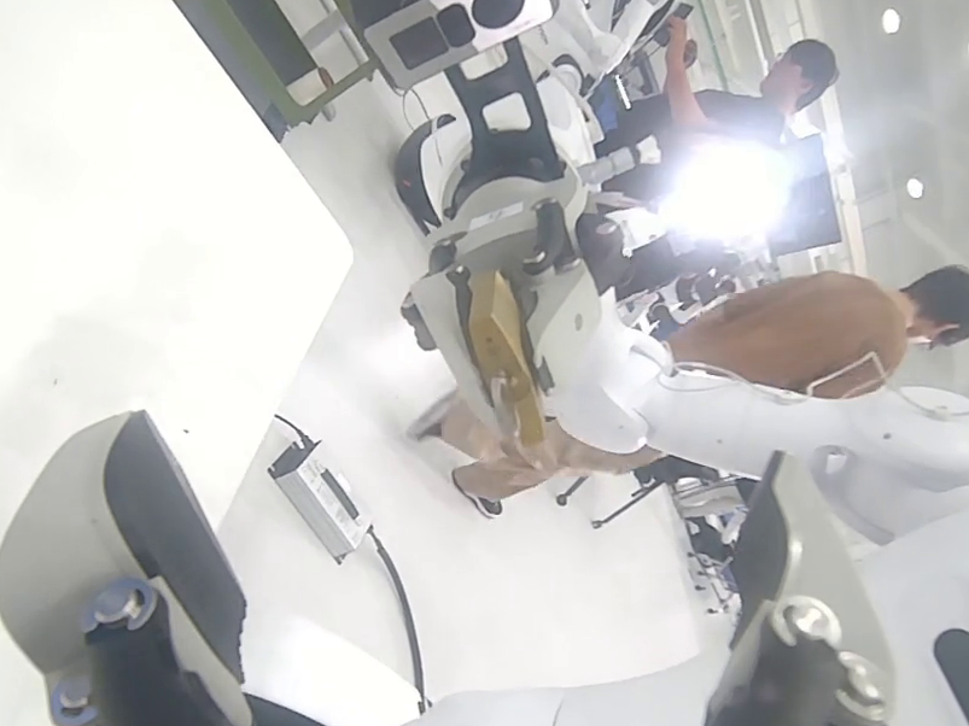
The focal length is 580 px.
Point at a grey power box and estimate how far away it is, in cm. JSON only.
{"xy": [321, 496], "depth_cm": 129.9}
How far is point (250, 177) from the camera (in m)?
0.568
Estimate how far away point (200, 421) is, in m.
0.415
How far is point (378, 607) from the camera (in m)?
1.434
